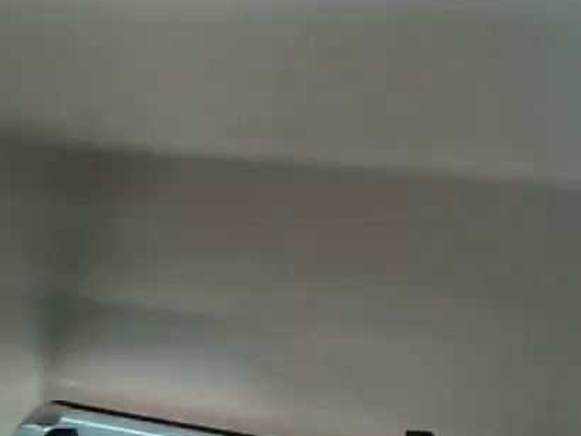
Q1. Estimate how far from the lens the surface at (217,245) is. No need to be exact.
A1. 9 in

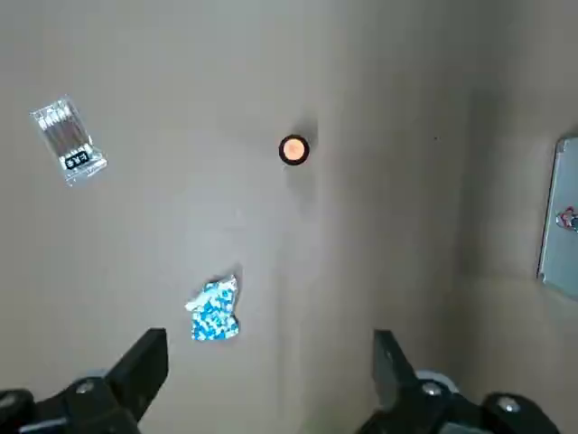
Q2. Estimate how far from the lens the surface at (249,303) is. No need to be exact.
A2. 25 in

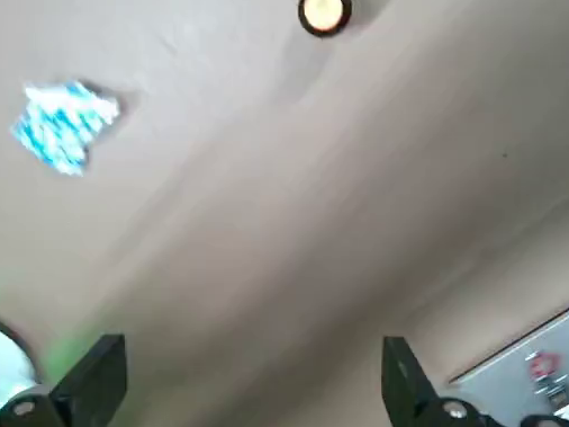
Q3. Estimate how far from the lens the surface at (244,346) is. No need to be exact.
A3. 23 in

